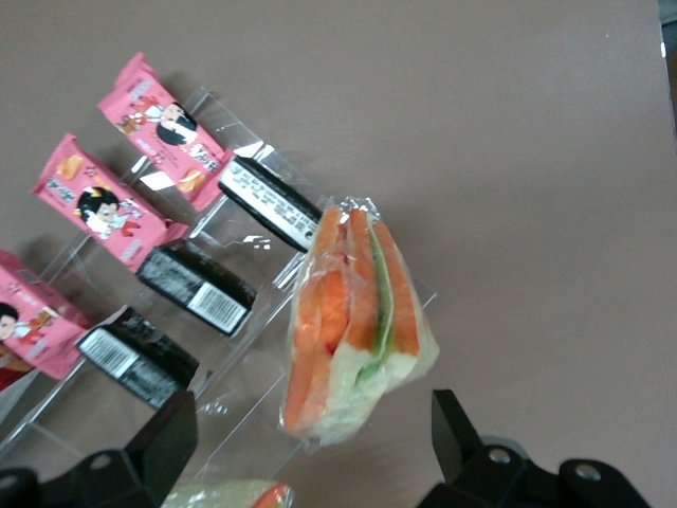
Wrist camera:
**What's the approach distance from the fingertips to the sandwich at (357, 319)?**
Still 1.5 cm.

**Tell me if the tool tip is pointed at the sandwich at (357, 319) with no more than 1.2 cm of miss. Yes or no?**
No.

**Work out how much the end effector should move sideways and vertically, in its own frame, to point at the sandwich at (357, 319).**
Shift 1.5 cm right and 2.5 cm up.

